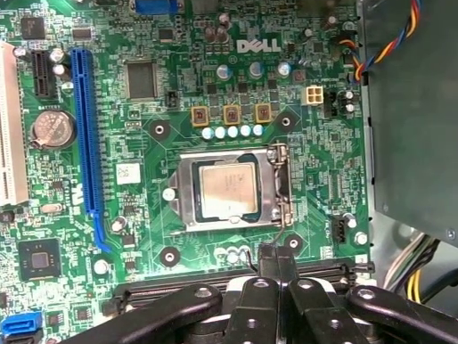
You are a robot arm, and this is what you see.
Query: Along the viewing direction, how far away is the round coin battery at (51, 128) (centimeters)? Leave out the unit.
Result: 19.3
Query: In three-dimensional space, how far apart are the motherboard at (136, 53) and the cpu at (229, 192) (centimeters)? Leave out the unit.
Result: 9.7
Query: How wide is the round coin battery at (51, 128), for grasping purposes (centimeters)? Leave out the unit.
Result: 2.4
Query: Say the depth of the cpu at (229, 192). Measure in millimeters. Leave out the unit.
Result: 207
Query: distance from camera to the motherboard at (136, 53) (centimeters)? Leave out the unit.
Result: 20.4
